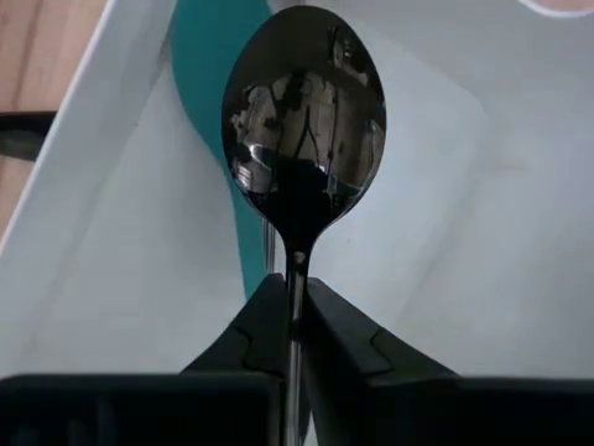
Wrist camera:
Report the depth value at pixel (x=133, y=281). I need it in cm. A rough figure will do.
Around 15 cm.
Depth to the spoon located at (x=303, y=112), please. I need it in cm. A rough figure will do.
9 cm from the camera.
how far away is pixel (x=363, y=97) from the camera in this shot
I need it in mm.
That's 94 mm.
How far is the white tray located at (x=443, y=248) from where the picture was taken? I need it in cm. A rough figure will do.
Depth: 17 cm.
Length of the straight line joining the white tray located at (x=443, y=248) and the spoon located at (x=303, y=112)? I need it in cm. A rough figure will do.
Roughly 10 cm.
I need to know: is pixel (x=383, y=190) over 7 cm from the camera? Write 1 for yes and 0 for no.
1
